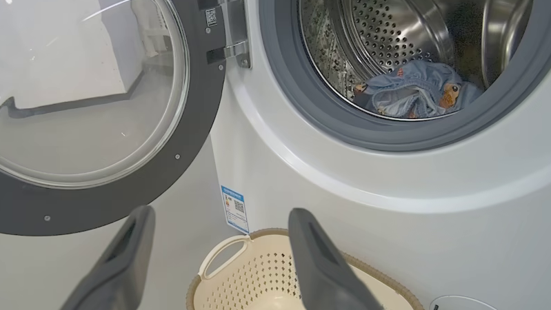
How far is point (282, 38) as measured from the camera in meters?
0.483

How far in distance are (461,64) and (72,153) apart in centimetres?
66.4

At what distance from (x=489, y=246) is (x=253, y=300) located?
1.155ft

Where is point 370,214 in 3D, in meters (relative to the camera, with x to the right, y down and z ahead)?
(0.127, 0.082, 0.494)

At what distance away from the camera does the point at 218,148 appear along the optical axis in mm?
642

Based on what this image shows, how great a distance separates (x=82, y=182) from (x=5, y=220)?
9.9cm

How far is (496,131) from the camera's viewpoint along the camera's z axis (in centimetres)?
37.8

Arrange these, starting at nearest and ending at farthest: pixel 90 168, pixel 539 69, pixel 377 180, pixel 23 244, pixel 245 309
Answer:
1. pixel 539 69
2. pixel 90 168
3. pixel 377 180
4. pixel 245 309
5. pixel 23 244

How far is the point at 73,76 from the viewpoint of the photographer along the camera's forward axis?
1.128ft

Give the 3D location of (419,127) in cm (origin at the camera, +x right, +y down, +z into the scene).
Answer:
(16.4, -3.2, 43.0)

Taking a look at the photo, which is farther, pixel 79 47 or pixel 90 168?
pixel 90 168

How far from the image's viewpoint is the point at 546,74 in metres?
0.336

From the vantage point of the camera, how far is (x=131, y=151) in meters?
0.432

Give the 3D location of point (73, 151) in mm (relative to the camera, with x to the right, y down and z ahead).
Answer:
(-247, -5, 380)

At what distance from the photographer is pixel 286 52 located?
19.35 inches

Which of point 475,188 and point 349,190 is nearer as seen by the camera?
point 475,188

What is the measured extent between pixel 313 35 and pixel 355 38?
4.02 inches

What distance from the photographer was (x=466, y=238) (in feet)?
1.408

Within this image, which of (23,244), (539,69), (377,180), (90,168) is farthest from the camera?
(23,244)

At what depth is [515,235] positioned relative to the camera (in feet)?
1.298

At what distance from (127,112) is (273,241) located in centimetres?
31.3

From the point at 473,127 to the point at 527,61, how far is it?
0.253 ft
